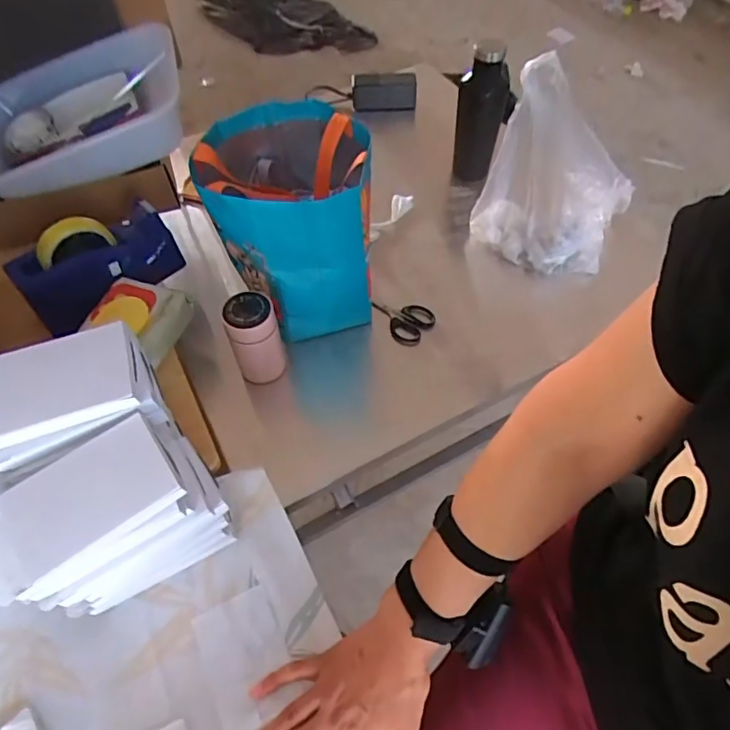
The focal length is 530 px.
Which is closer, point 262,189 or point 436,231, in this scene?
point 262,189

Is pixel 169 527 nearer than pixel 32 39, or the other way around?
pixel 169 527

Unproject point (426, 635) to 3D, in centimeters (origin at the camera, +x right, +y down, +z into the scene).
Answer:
(4.9, 21.9, 43.1)

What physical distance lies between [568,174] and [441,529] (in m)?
0.566

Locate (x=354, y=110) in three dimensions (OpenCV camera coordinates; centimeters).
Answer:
(-2.3, -56.4, 118.2)

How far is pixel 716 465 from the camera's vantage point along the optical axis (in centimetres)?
25.2

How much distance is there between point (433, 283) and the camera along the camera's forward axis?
0.871 meters

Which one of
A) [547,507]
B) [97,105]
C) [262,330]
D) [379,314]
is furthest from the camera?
[97,105]

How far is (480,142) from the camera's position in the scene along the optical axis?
96.8 centimetres

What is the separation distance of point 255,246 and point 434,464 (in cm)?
49.0

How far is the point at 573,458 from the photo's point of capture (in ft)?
1.189

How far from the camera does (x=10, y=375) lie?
47.6 centimetres

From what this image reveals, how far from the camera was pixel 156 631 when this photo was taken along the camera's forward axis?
52.3cm

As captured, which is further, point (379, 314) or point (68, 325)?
point (379, 314)

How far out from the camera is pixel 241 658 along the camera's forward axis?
50.9 centimetres

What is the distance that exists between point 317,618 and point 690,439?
39.7cm

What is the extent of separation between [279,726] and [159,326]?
453 mm

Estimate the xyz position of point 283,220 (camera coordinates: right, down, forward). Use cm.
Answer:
(-9.3, -16.5, 60.8)

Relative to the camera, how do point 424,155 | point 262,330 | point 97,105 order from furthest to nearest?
point 424,155, point 97,105, point 262,330

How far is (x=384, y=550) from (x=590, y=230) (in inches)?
28.30

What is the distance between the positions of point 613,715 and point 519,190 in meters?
0.697

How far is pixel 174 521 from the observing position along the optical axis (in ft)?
1.485

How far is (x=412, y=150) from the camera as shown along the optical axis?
1.149 m
